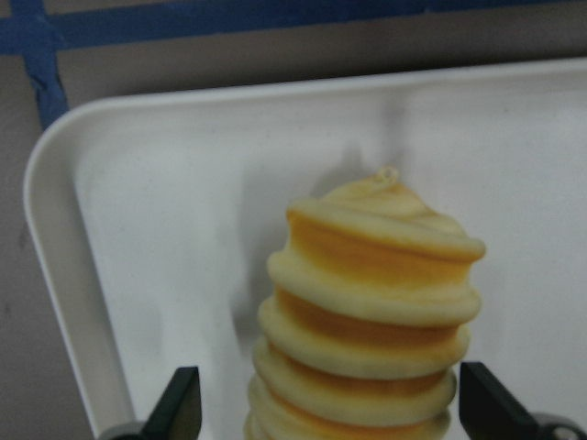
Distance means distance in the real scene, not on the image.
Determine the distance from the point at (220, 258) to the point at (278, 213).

Roughly 1.1 inches

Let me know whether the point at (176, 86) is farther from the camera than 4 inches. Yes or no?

Yes

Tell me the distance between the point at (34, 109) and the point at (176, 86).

Roughly 1.8 inches

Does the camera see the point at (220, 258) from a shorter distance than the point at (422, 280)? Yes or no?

No

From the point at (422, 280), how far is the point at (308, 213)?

Roughly 1.4 inches

